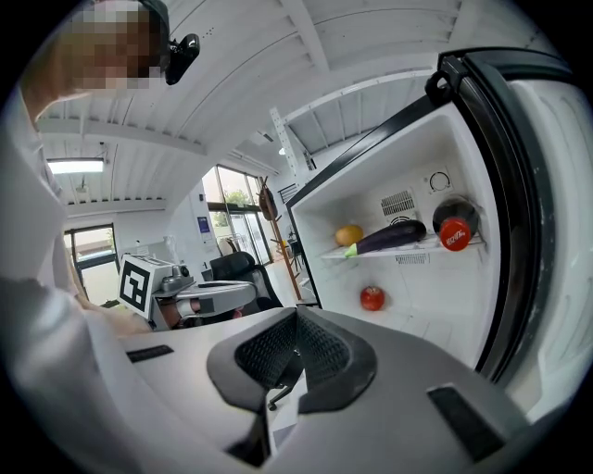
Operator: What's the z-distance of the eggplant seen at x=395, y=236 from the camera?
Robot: 219 mm from the camera.
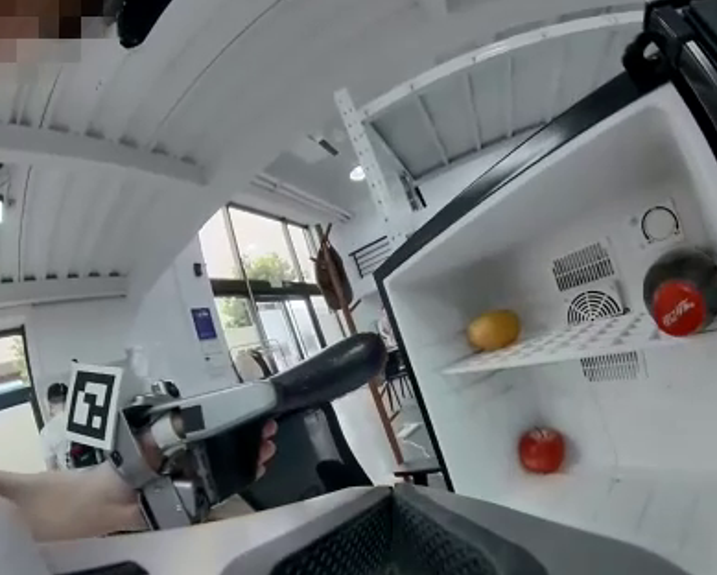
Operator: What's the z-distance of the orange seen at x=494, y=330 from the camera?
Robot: 372 mm from the camera.
